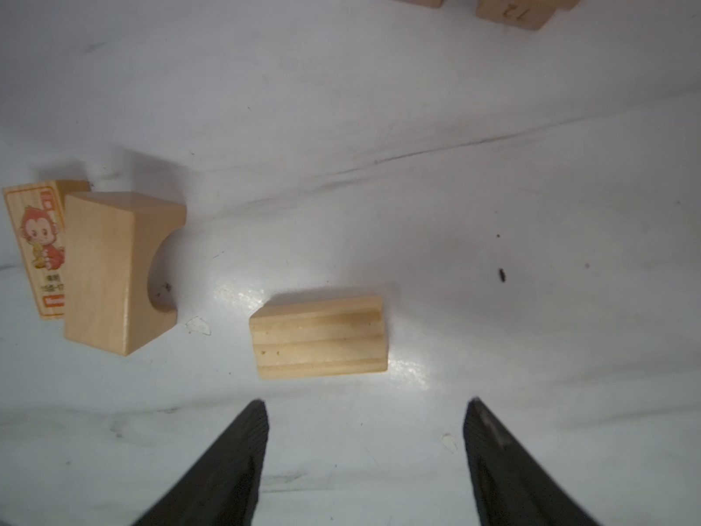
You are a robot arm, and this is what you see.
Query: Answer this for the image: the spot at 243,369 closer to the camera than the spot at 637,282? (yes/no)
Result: no
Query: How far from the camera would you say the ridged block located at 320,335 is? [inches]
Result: I'd estimate 5.2 inches.
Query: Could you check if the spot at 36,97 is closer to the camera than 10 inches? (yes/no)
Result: yes
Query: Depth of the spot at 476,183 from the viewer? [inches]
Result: About 4.7 inches from the camera.
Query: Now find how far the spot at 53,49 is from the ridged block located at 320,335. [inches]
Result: Roughly 6.8 inches.
